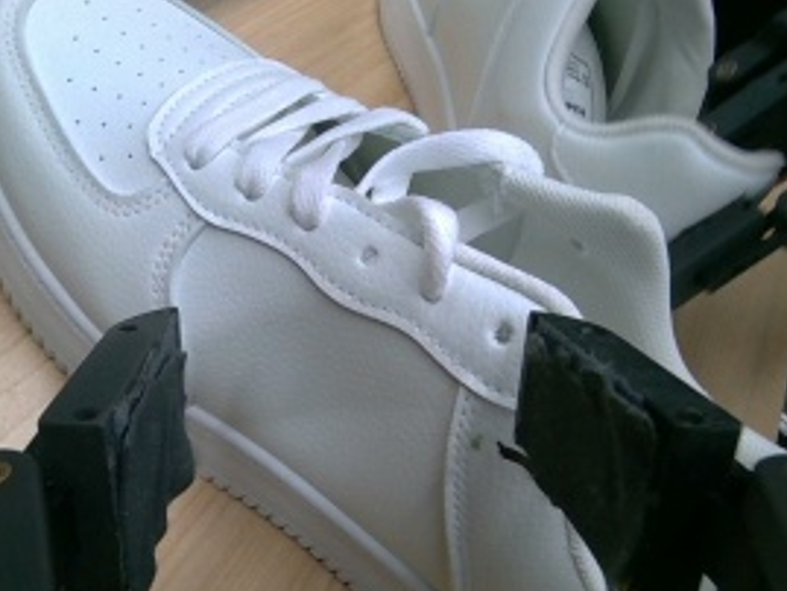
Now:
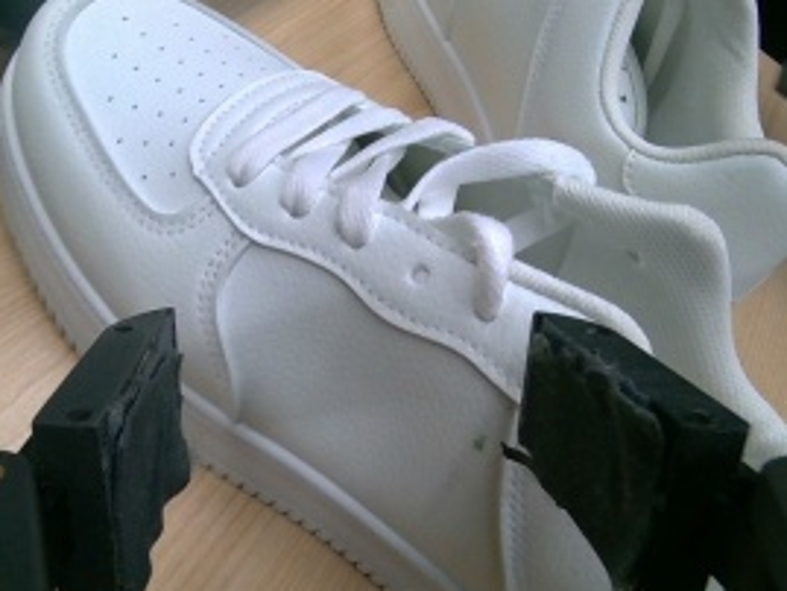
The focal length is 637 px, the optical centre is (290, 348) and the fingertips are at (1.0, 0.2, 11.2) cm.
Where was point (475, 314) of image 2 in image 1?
[421, 295]
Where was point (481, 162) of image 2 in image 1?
[432, 150]
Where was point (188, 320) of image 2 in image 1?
[147, 302]
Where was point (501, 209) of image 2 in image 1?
[455, 198]
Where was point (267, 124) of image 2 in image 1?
[225, 109]
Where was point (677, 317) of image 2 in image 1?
[619, 305]
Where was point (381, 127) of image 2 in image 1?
[337, 115]
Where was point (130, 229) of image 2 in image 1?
[85, 209]
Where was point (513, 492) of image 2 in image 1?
[457, 471]
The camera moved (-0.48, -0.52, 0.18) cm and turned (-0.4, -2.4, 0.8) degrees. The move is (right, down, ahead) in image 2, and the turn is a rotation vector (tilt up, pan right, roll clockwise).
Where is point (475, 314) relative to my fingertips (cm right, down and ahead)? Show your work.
In image 1: (421, 295)
Lens distortion: small
Without the rotation = (421, 295) rotated by (0.4, 2.4, -0.8) degrees = (448, 288)
Parallax in x = 448 - 475 = -27 px
Pixels from centre = 448 - 290 = 158 px
Depth = (focal length · move right - pixels from centre · move ahead) / parallax = (637 · (-0.48) - 158 · 0.18) / (-27) = (-305.76 - 28.44) / (-27) = -334.2 / (-27) = 12.4 cm
Right of the camera = (x - centre x) · depth / focal length = (475 - 290) · 12.4 / 637 = 3.6 cm
Down from the camera = (y - centre y) · depth / focal length = (314 - 348) · 12.4 / 637 = -0.7 cm
Offset = (right, down, depth) - fingertips = (3.6, -0.7, 12.4) - (1.0, 0.2, 11.2) = (2.6, -0.9, 1.2) cm
Between the fingers? maybe
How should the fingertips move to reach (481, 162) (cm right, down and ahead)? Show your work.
In image 1: (432, 150)
Lens distortion: small
Without the rotation = (432, 150) rotated by (0.4, 2.4, -0.8) degrees = (458, 141)
Parallax in x = 458 - 481 = -23 px
Pixels from centre = 458 - 290 = 168 px
Depth = (focal length · move right - pixels from centre · move ahead) / parallax = (637 · (-0.48) - 168 · 0.18) / (-23) = (-305.76 - 30.24) / (-23) = -336 / (-23) = 14.6 cm
Right of the camera = (x - centre x) · depth / focal length = (481 - 290) · 14.6 / 637 = 4.4 cm
Down from the camera = (y - centre y) · depth / focal length = (162 - 348) · 14.6 / 637 = -4.3 cm
Offset = (right, down, depth) - fingertips = (4.4, -4.3, 14.6) - (1.0, 0.2, 11.2) = (3.4, -4.5, 3.4) cm
Between the fingers? no
